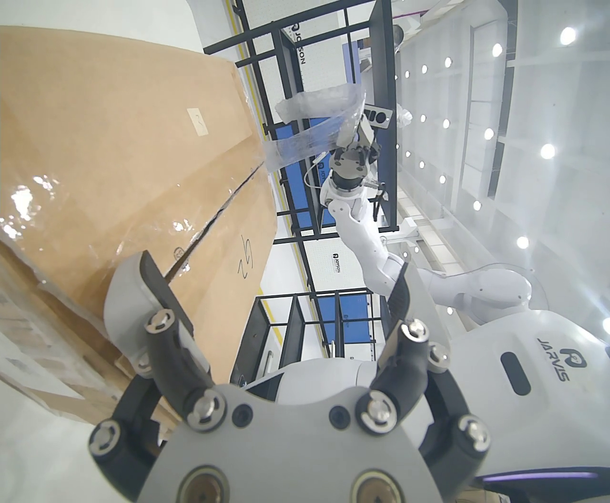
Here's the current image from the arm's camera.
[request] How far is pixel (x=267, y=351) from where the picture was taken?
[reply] 201.2 centimetres
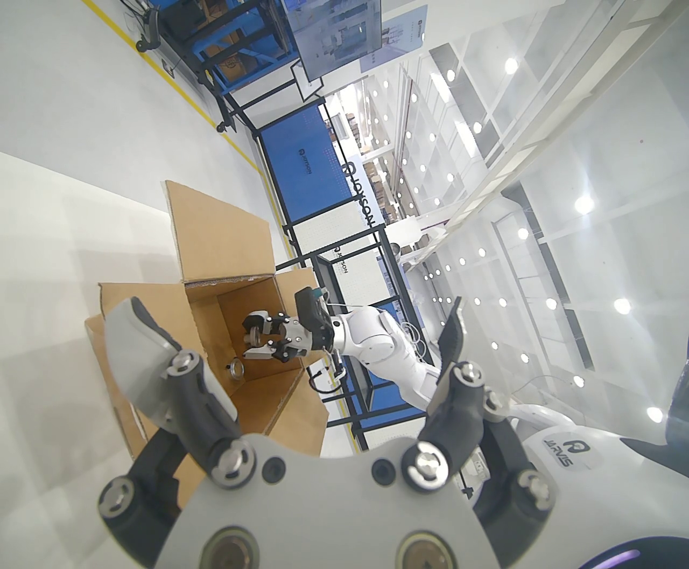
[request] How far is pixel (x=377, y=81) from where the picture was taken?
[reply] 467.5 centimetres
